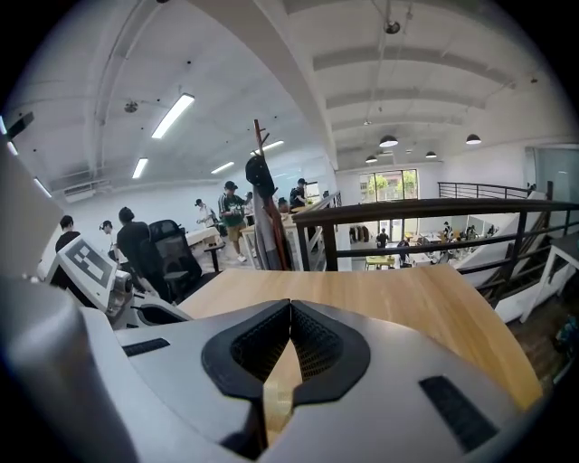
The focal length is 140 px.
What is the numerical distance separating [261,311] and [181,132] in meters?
4.619

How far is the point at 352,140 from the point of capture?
4925 millimetres

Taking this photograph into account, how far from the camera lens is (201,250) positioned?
3.835m

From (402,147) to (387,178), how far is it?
4.996ft

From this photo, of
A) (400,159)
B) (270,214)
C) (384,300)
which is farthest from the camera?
(400,159)

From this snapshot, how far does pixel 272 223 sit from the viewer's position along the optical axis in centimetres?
99.7

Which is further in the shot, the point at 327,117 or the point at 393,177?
the point at 393,177

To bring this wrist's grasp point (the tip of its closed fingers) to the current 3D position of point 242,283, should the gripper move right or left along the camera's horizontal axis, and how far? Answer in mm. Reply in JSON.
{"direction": "left", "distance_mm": 231}

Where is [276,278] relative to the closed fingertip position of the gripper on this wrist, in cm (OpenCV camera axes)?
(-6.1, 16.5, 50.8)

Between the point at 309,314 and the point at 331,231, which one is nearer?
the point at 309,314

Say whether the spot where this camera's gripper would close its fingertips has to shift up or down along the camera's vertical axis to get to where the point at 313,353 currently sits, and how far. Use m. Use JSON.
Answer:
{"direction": "down", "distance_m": 0.025}

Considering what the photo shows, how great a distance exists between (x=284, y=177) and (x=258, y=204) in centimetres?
467.6

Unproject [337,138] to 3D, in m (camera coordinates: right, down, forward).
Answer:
(1.909, -3.804, 4.732)

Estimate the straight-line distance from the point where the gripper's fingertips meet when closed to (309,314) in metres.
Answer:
0.031

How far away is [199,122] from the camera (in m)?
2.487

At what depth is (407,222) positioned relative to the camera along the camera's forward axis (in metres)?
4.955

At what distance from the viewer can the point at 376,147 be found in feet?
15.776

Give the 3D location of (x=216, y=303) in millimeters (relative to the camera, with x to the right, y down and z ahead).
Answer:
(-309, 297, 489)

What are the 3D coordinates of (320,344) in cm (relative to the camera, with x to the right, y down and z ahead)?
(1.8, 6.6, 6.6)

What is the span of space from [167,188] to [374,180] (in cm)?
835.4

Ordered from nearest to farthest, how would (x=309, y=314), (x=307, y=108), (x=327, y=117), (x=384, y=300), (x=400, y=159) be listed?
(x=309, y=314)
(x=384, y=300)
(x=307, y=108)
(x=327, y=117)
(x=400, y=159)

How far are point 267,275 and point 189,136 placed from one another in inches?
179.52

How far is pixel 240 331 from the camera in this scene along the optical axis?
0.060m

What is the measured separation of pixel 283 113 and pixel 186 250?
13.885 ft

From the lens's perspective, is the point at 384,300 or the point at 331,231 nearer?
the point at 384,300

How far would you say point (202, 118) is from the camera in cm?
240.8

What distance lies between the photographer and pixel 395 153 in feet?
14.927
